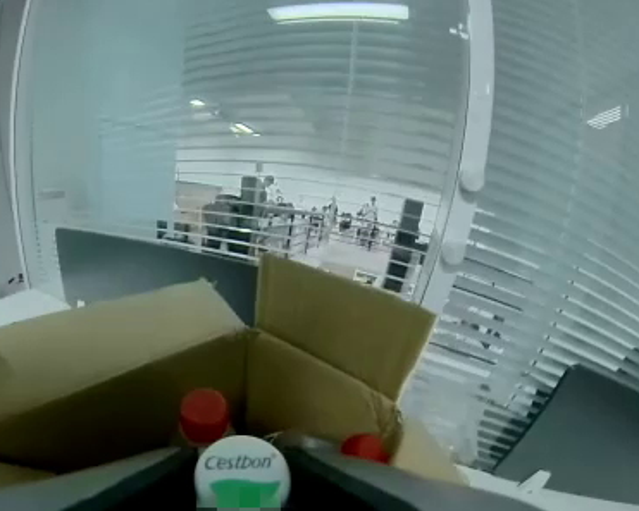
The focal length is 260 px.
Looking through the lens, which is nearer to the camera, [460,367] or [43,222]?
[460,367]

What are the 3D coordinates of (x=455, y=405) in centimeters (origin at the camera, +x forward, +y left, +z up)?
(39.1, -24.4, -23.2)

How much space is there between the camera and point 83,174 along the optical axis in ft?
1.732

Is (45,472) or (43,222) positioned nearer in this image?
(45,472)

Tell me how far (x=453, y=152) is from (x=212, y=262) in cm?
39.0

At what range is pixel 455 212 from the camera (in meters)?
0.351

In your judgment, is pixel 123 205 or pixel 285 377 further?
pixel 123 205

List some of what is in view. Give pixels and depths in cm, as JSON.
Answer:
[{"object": "white-capped bottle", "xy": [241, 474], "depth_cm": 6.5}]

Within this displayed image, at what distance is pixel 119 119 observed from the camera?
481mm

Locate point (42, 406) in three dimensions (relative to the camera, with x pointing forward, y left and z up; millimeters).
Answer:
(89, 185, -95)

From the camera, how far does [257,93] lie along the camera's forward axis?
41.8 centimetres

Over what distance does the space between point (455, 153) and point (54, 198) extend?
1.008 m

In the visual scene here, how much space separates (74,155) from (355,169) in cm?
73.1

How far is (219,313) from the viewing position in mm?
277

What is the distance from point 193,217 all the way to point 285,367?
0.370 metres

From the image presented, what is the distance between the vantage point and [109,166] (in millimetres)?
509

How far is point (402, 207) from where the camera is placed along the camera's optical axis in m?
0.403

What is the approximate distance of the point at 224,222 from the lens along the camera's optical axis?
472mm
